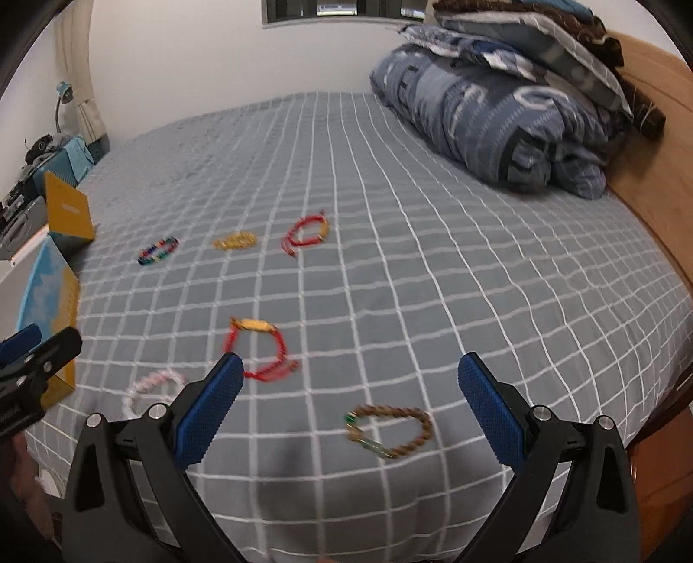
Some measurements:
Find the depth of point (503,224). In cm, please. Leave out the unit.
35.8

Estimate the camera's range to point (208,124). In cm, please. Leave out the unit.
83.8

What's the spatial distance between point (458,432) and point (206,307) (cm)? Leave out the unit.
28.2

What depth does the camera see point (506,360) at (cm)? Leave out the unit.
21.7

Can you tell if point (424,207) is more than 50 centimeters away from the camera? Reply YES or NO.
NO

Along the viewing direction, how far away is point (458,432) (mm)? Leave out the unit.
178

